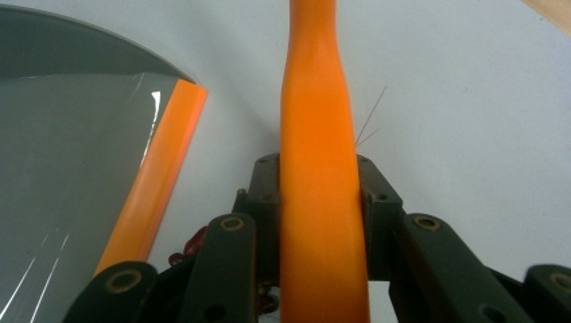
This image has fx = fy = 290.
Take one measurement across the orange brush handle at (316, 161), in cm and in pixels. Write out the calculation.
True size ≈ 2.3 cm
Edge pixels: (281, 163), (356, 160)
Size in the image = √((356 - 281)² + (163 - 160)²) = 75 px
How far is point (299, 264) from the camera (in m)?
0.075
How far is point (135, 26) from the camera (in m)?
0.176
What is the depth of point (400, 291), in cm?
7.3
